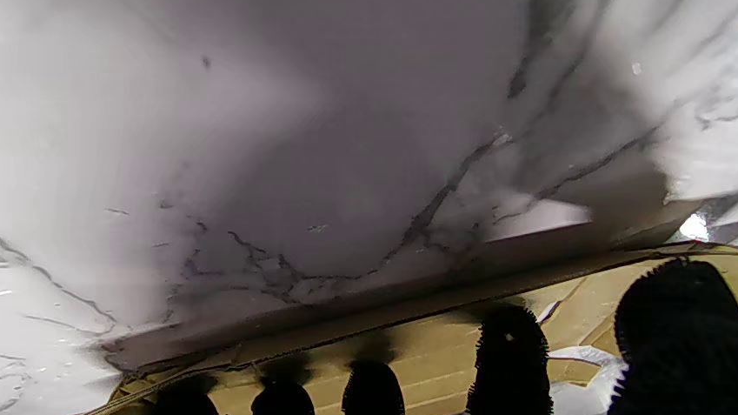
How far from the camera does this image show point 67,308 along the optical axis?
0.308 feet

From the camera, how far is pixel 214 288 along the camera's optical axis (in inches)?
4.02

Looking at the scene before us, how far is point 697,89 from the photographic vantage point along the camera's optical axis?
0.086 metres

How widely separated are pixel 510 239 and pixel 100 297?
93 mm

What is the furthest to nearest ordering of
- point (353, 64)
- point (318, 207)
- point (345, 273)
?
point (345, 273)
point (318, 207)
point (353, 64)

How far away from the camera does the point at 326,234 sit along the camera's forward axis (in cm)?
9.5

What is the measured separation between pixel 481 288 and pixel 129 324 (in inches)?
3.32

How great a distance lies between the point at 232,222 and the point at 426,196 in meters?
0.036

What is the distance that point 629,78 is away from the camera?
0.078 meters

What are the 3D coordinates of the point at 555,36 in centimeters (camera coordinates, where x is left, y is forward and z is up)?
(-2.6, 6.7, 2.3)

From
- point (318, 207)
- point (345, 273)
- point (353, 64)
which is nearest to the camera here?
point (353, 64)

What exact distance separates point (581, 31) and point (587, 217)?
6.4 cm

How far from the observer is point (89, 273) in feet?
0.282

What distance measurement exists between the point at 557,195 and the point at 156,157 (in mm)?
82

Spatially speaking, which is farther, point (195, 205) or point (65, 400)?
point (65, 400)

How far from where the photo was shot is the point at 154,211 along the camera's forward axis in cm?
7.6

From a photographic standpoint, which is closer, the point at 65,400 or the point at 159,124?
the point at 159,124

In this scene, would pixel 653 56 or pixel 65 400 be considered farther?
pixel 65 400

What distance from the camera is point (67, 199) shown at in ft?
0.226

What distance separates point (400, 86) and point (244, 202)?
3.2 centimetres

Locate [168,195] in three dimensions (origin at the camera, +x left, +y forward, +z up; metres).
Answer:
(0.031, 0.074, 0.002)

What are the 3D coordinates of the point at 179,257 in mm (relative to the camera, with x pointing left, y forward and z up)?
(35, 88, -9)

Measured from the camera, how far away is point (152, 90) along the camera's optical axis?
0.188 feet
